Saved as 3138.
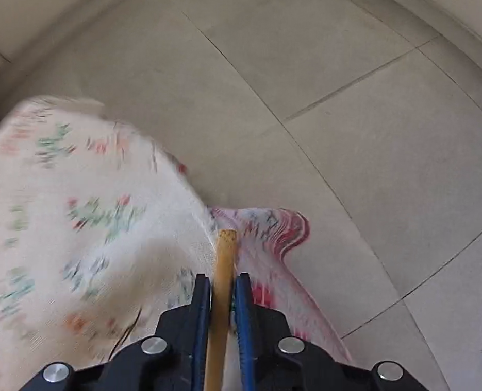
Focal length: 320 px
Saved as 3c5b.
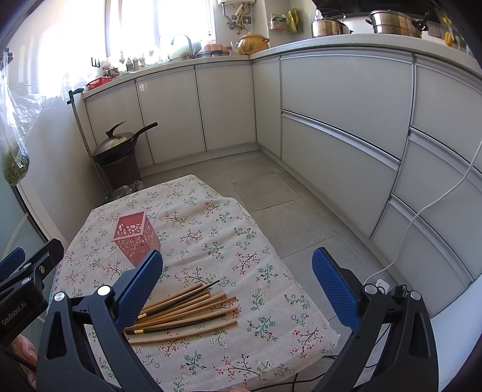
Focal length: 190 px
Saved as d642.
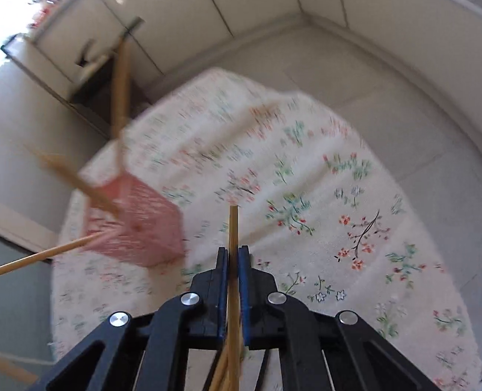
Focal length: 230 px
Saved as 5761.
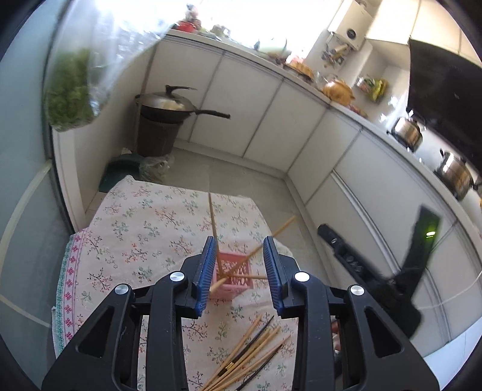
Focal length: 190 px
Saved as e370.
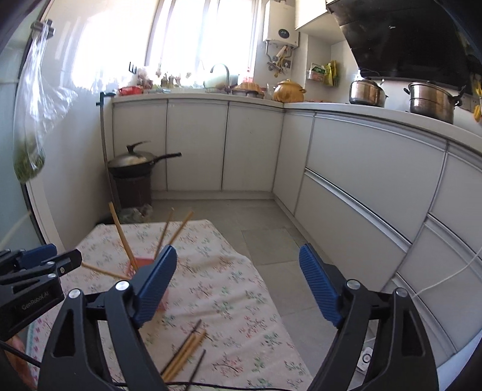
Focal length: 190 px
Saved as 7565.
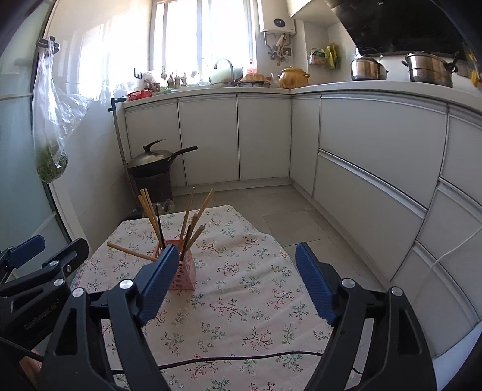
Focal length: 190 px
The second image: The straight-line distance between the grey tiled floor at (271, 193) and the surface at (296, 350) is 865 mm.
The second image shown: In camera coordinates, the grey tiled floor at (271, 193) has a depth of 1024 mm.
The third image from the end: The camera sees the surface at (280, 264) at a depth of 93 mm.
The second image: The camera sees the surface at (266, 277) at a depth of 332 mm.
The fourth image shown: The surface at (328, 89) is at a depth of 1049 mm.
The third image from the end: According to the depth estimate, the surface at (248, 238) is 533 mm from the camera.
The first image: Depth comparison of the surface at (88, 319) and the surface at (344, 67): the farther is the surface at (344, 67).
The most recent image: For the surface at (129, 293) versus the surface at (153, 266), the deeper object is the surface at (153, 266).
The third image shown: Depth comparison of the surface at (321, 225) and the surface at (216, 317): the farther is the surface at (321, 225).
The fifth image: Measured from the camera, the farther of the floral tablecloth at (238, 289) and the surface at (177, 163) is the surface at (177, 163).
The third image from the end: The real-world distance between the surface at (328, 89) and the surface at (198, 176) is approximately 1094 mm.
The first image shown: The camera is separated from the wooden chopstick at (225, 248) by 121 mm.
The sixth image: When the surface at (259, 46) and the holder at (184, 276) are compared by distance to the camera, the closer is the holder at (184, 276).
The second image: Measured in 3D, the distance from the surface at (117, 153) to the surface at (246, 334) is 1054 mm.
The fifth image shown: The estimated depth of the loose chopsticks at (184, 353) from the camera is 246 mm.
